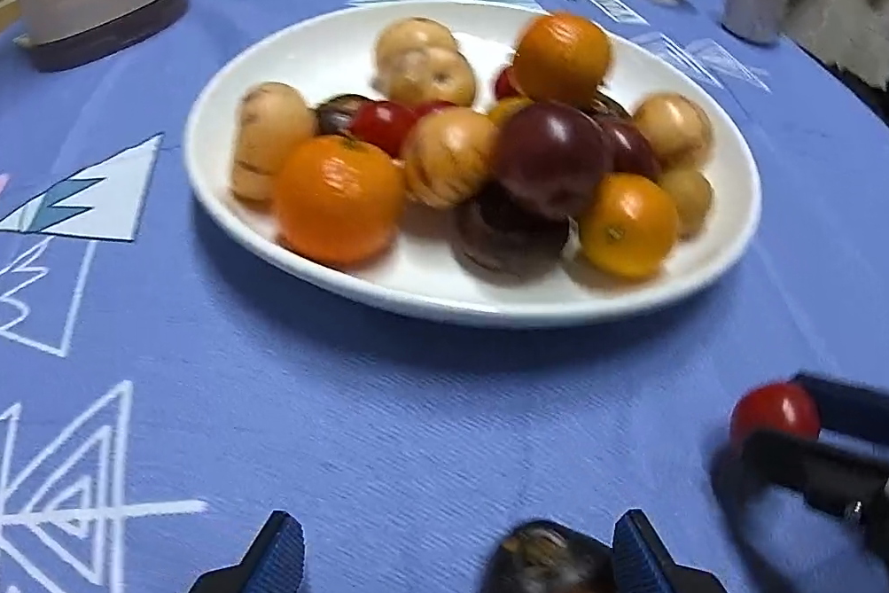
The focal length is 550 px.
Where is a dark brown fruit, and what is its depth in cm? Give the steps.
Pixel: (499, 237)
Edges: (457, 210), (558, 262)
Size in pixels = √((558 - 457)² + (262 - 210)²) = 114 px
Real size ≈ 4.0 cm
Depth = focal length · real size / size in pixels = 550 · 4.0 / 114 = 19.3 cm
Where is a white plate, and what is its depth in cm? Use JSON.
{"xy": [322, 57], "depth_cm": 26.1}
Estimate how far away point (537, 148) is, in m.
0.15
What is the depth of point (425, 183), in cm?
17.8
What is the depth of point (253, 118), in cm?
16.9
